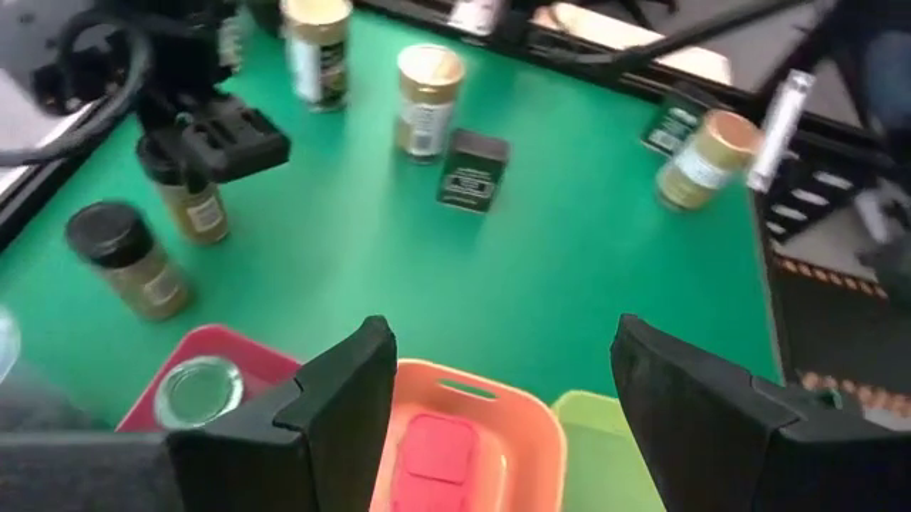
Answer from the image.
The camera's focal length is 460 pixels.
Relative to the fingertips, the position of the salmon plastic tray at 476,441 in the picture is lower.
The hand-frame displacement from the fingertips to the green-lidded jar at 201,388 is 15.5 cm to the left, 9.9 cm down and 11.8 cm forward.
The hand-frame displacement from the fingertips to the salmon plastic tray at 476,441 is 0.0 cm to the left, 15.4 cm down and 14.1 cm forward.
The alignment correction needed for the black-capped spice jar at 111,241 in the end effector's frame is 23.3 cm to the left and 3.3 cm down.
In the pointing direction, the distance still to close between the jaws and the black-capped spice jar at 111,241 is 18.1 cm.
